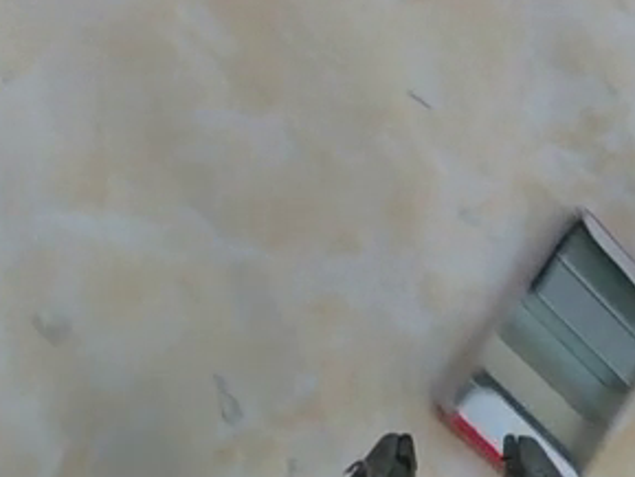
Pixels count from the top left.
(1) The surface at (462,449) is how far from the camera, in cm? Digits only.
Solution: 22.3
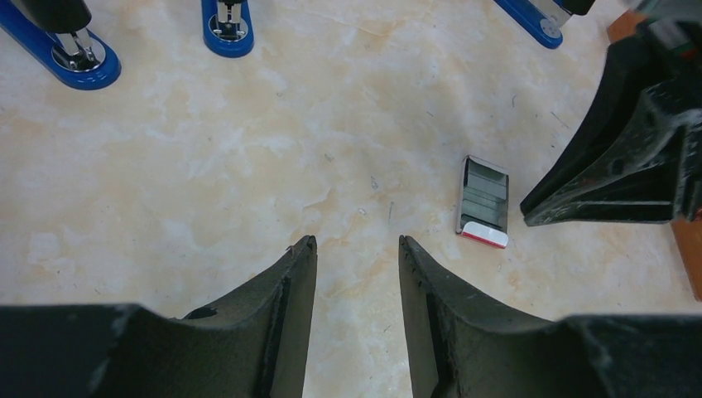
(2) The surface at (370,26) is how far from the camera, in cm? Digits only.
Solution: 33.0
